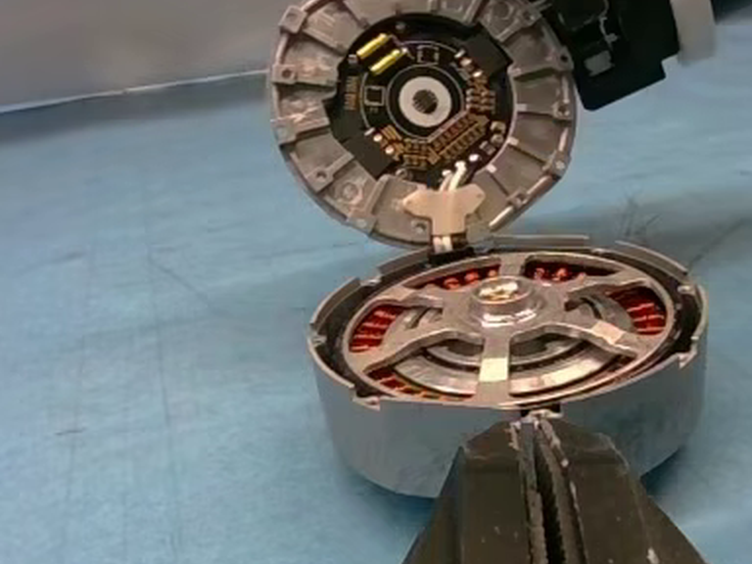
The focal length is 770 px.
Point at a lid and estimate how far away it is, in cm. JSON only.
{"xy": [422, 79], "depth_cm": 22.3}
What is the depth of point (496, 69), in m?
0.22
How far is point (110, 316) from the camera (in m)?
0.33
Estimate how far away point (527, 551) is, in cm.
7.2
